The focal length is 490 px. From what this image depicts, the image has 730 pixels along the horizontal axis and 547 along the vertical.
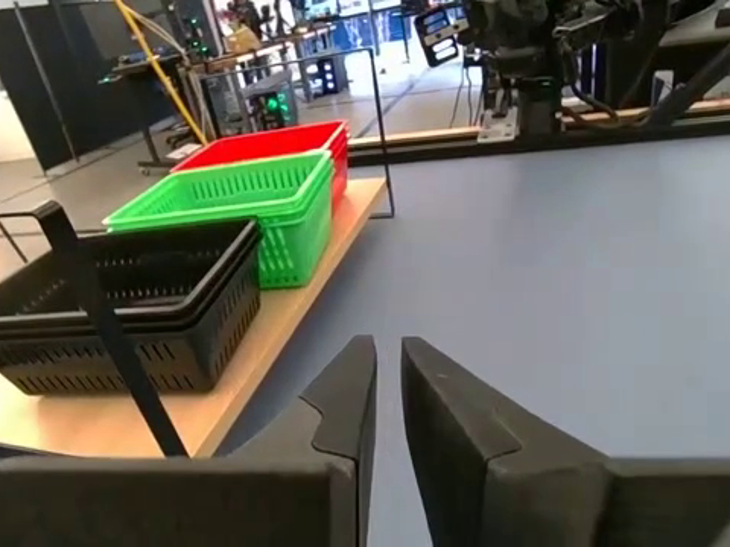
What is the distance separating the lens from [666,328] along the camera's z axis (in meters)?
0.325

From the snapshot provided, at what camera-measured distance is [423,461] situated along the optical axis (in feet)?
0.293

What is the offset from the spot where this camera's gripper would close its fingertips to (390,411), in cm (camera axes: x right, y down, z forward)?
(0.9, 6.5, 19.3)

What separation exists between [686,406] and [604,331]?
0.075m

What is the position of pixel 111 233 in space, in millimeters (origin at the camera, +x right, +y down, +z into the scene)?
(-173, -27, 328)

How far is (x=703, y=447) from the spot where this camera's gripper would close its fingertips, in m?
0.217

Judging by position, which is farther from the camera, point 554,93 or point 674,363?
point 554,93

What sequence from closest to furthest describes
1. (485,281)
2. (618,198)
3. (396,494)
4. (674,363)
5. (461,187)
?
(396,494) → (674,363) → (485,281) → (618,198) → (461,187)

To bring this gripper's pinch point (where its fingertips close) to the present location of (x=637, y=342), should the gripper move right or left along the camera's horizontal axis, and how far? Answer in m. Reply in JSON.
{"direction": "right", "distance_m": 0.168}

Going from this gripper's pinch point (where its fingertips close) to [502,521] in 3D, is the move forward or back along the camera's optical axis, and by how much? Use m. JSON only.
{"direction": "back", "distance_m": 0.054}

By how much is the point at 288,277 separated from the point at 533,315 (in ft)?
0.593

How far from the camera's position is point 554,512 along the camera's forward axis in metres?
0.044

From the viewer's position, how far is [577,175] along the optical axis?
23.35 inches

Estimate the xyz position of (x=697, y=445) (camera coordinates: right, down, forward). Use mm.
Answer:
(163, 85, 244)

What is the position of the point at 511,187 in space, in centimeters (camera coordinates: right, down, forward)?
(17.5, -10.3, 59.6)

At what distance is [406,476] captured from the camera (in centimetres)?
25.9

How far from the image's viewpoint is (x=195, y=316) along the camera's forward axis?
247 mm

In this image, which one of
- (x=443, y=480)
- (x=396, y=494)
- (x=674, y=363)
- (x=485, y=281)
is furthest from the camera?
(x=485, y=281)

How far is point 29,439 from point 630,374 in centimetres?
34.7

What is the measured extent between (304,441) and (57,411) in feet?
0.954

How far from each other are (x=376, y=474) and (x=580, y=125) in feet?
2.043

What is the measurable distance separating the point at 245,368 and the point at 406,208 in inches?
13.89

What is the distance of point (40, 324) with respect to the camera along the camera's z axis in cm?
25.4

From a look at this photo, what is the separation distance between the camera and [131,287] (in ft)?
1.089

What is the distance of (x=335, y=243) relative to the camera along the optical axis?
1.408 feet

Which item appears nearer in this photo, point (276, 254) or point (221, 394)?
point (221, 394)

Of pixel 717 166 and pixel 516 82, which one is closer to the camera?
pixel 717 166
